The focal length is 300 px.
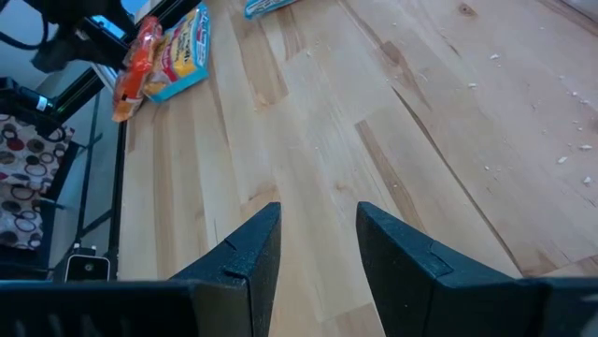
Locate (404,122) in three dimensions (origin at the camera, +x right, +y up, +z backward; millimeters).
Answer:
(86, 37, -244)

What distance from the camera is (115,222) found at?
1.307ft

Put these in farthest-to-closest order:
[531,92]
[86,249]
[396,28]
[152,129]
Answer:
[152,129] → [86,249] → [396,28] → [531,92]

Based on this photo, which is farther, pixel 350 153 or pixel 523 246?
pixel 350 153

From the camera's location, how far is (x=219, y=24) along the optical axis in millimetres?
468

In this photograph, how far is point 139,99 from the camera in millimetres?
462

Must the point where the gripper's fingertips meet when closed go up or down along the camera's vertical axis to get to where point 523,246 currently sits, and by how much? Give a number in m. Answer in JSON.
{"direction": "down", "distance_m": 0.027}

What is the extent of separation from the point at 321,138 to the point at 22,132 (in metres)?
3.36

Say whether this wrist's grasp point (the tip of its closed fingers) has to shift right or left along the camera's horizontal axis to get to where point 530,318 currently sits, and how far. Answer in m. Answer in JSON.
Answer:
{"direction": "right", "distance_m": 0.020}

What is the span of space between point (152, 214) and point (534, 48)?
15.70 inches

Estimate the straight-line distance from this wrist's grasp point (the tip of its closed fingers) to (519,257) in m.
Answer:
0.14

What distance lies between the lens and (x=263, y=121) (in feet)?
1.08

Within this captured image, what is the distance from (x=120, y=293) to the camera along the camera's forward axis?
34 millimetres

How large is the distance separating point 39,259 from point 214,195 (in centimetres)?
274.6

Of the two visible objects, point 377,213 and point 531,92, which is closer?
point 377,213

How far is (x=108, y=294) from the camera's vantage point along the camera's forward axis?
0.03 m

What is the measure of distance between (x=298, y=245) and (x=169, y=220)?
6.83 inches

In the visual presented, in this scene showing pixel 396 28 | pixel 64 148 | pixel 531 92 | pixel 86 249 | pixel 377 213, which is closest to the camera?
pixel 377 213

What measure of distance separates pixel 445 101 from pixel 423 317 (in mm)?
206

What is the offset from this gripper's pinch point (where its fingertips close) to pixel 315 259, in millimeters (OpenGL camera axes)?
(4, -52, -127)

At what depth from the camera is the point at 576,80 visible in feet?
0.64

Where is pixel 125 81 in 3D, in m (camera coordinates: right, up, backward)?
(-0.250, 0.126, -0.441)

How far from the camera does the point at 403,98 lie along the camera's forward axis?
25.3 centimetres

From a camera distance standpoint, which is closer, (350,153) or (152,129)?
(350,153)

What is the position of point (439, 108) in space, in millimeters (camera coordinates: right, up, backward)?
(110, 46, -233)

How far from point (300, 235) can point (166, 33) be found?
42.9 centimetres

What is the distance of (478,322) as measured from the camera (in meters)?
0.05
